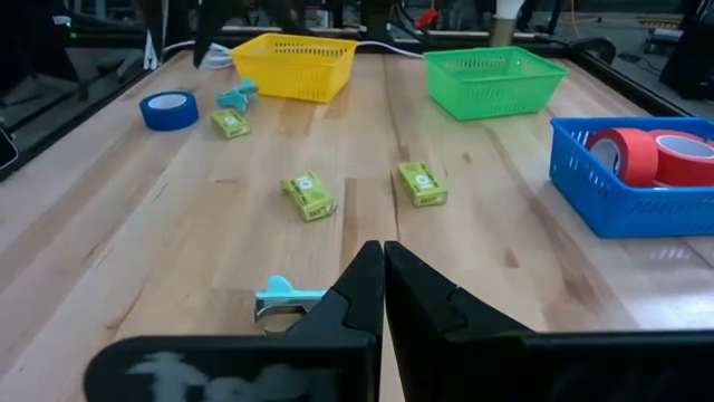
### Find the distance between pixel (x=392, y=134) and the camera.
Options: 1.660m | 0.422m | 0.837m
0.422m

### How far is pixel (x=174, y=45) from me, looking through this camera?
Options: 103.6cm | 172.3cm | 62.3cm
62.3cm

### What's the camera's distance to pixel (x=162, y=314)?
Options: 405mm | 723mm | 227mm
227mm

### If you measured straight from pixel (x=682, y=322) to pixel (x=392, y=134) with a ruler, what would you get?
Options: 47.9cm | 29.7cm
29.7cm

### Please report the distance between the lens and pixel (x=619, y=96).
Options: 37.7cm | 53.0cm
53.0cm

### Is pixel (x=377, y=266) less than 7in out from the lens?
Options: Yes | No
Yes

